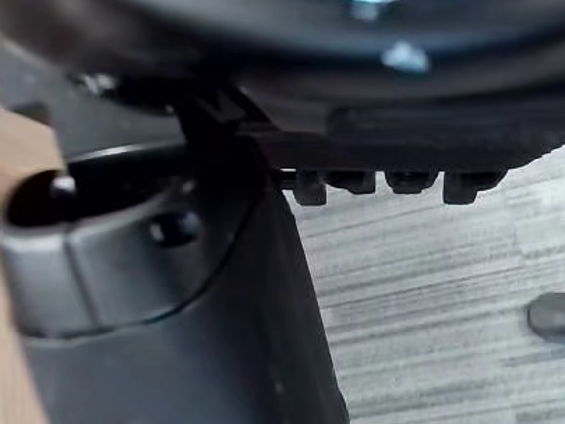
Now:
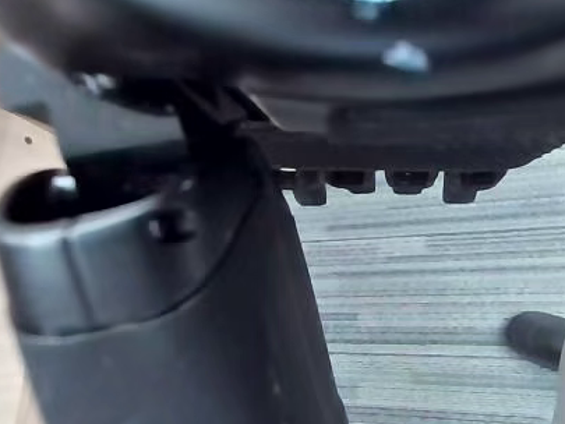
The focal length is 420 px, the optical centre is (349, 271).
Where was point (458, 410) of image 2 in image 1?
out of view
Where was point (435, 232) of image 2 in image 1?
[341, 302]
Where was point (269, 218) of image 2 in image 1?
on the gripper
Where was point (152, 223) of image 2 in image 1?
on the gripper
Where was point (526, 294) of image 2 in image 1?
[434, 353]
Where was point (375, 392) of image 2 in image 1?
out of view
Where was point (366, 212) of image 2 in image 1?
hidden
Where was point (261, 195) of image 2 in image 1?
on the gripper
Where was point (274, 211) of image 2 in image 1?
on the gripper
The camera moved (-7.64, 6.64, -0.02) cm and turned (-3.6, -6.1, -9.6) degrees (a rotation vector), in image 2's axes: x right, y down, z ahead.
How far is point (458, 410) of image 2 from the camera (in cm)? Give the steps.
In image 1: out of view, so can't triangulate
Estimated depth ≈ 55.0 cm
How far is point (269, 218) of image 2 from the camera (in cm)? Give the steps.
In image 1: it moves with the camera, so can't triangulate
Estimated depth ≈ 6.4 cm
